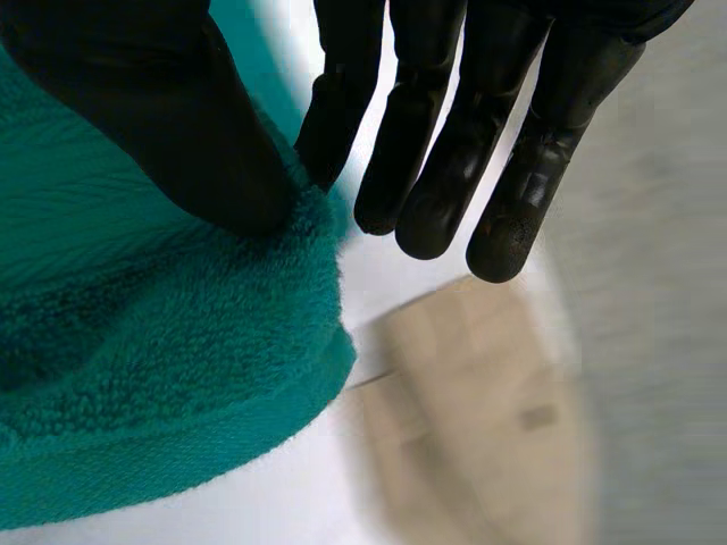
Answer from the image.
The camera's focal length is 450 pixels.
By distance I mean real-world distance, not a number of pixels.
> how far the spot at pixel 710,359 from the spot at pixel 616,258
No need to be exact.
approx. 16cm
> what is distance of the spot at pixel 616,258 to the camera
No need to be exact.
approx. 57cm
> Tell me the distance from the viewpoint to the spot at pixel 698,142. No need to be exact.
approx. 50cm
> Compute the depth of the spot at pixel 554,363 in camera coordinates. No need to be exact.
approx. 37cm
> Which is nearer to us in this shot, the spot at pixel 416,282 or the spot at pixel 281,47?
the spot at pixel 281,47
> Is the spot at pixel 365,504 more in the foreground than the spot at pixel 710,359?
yes
> How far is the spot at pixel 416,282 away from the spot at pixel 281,47? No need to be exact.
approx. 20cm
